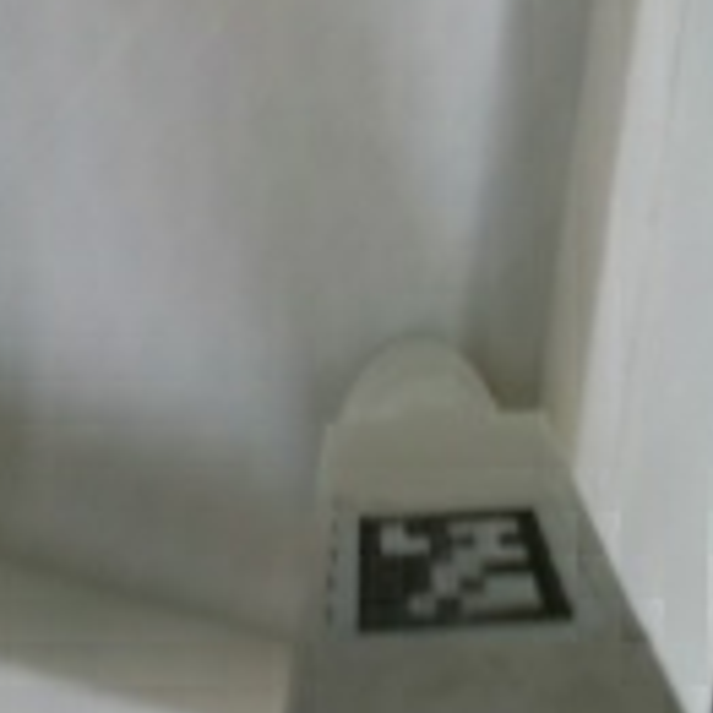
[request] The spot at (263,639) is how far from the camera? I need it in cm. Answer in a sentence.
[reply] It's 14.7 centimetres away.
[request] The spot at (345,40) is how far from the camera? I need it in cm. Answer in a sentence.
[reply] It's 14.7 centimetres away.
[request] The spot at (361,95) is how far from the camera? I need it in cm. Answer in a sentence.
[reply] It's 14.7 centimetres away.
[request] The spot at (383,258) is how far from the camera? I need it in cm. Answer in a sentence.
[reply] It's 14.9 centimetres away.
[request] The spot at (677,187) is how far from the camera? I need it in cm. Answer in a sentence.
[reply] It's 12.3 centimetres away.
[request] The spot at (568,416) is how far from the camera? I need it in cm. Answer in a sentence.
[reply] It's 13.1 centimetres away.
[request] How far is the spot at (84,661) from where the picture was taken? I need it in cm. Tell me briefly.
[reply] About 13.5 centimetres.
